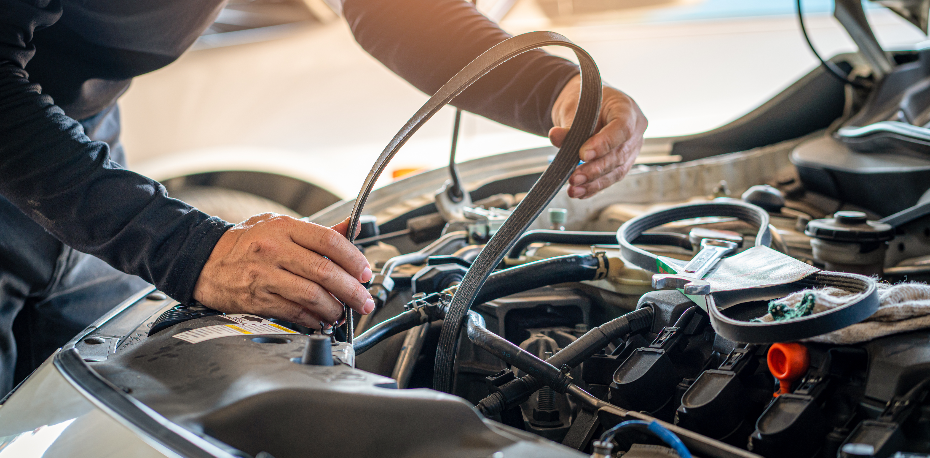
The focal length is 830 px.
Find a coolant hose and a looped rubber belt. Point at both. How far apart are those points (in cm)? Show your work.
Coolant hose: pixel (499, 290), depth: about 73.2 cm
Looped rubber belt: pixel (527, 202), depth: about 67.4 cm
Difference in the image plane: about 7.7 cm
Depth difference = 73.2 - 67.4 = 5.8 cm
Distance = sqrt(difference in the image plane^2 + depth difference^2) = sqrt(7.7^2 + 5.8^2) = 9.6 cm
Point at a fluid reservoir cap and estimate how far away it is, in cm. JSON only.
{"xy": [849, 228], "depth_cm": 84.5}
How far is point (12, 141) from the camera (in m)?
0.686
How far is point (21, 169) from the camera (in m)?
0.689
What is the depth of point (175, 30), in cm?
95.1
